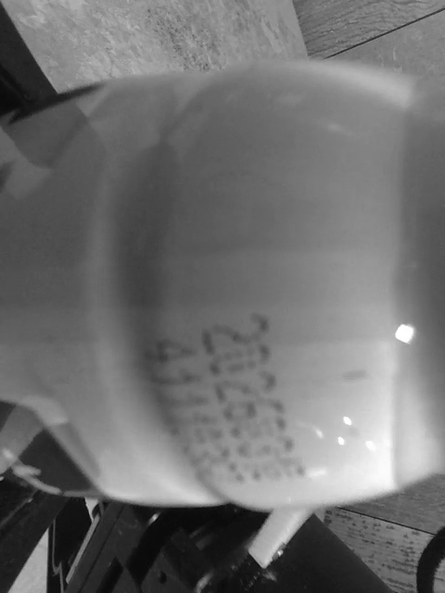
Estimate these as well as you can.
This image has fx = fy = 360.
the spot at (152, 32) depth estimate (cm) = 25.2
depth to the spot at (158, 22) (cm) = 25.7
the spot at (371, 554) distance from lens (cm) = 51.4
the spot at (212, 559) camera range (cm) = 9.5
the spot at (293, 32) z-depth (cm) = 46.5
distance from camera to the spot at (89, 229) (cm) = 5.6
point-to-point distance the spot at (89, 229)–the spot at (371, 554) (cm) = 64.0
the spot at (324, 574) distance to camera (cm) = 11.0
